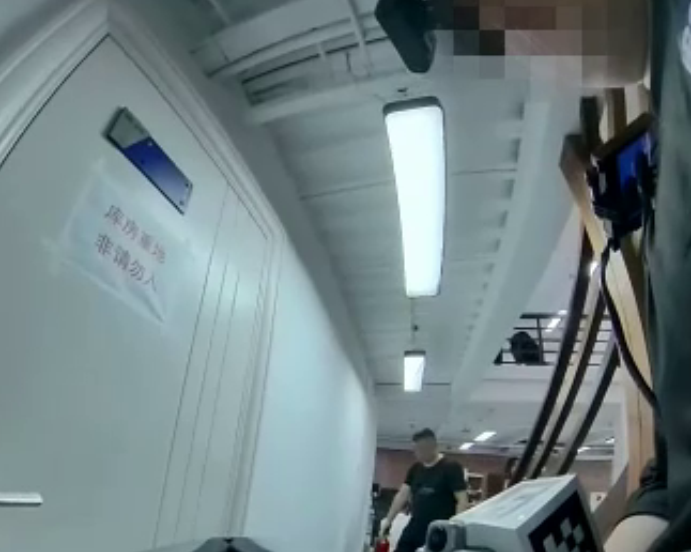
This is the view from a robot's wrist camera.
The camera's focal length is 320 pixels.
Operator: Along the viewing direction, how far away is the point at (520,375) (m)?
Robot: 4.429 m.
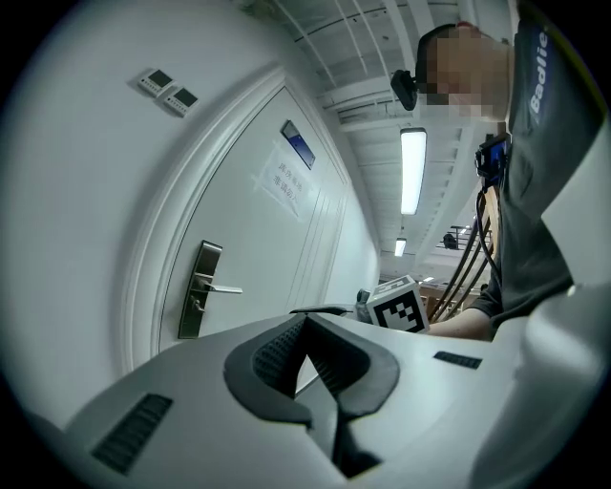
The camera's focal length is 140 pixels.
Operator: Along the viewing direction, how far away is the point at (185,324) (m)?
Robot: 0.345 m.
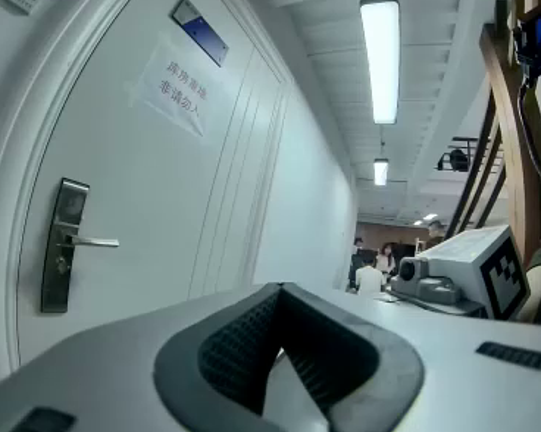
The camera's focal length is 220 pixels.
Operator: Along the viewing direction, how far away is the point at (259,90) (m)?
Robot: 1.016 m.
